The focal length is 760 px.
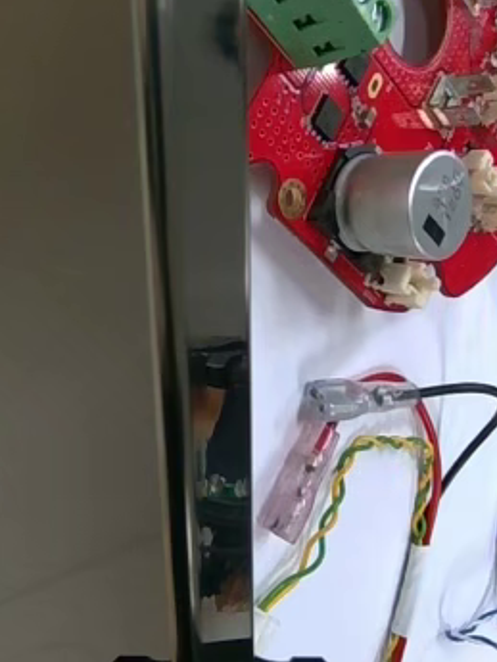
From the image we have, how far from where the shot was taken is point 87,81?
131 millimetres

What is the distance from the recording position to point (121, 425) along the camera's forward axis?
0.156 metres

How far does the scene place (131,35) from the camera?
0.440ft

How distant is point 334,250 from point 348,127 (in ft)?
0.087

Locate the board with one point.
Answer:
(390, 25)

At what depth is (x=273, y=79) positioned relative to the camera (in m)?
0.146

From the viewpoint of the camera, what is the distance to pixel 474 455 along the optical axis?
262 mm

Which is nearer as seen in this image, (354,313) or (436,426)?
(354,313)

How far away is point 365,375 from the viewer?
0.206 meters

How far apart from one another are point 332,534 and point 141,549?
0.069m

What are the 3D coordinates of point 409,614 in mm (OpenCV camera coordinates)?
(54, 95, 256)

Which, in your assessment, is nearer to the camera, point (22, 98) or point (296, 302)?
point (22, 98)

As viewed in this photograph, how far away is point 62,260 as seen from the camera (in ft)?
0.451

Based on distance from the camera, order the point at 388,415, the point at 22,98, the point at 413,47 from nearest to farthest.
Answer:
the point at 22,98, the point at 413,47, the point at 388,415

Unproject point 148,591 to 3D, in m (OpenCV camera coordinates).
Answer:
(-0.023, 0.060, 0.174)

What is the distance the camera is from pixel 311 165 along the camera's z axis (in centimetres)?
15.8

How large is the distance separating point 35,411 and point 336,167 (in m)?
0.080

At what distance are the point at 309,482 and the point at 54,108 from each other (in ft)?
0.362
